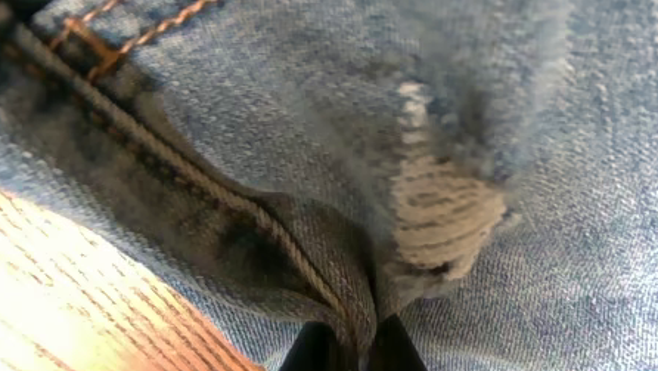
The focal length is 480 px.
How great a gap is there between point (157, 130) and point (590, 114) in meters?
0.073

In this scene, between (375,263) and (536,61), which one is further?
(375,263)

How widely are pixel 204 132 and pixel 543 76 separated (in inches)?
2.28

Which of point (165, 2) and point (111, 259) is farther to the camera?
point (111, 259)

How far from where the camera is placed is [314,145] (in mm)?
86

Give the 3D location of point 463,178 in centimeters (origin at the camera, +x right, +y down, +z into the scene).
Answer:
(2.4, -0.1, 8.5)

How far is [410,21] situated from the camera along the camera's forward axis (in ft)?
0.239

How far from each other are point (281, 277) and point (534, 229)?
5.0 cm

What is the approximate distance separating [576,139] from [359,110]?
0.037m

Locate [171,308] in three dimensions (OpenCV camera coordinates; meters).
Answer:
(-0.032, 0.025, 0.102)

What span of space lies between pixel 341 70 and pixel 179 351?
0.231 feet

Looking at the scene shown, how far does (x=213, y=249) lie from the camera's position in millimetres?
93

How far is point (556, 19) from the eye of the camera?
0.069 metres

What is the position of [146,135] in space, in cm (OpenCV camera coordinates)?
(-3.1, -0.9, 8.4)

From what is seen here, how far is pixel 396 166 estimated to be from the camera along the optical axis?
8.6 centimetres

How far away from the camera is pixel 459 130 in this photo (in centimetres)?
8.1

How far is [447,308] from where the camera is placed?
0.346 feet

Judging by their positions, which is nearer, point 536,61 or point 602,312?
point 536,61

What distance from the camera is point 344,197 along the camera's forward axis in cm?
9.2

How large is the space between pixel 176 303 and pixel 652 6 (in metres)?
0.100

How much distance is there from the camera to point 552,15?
69 millimetres
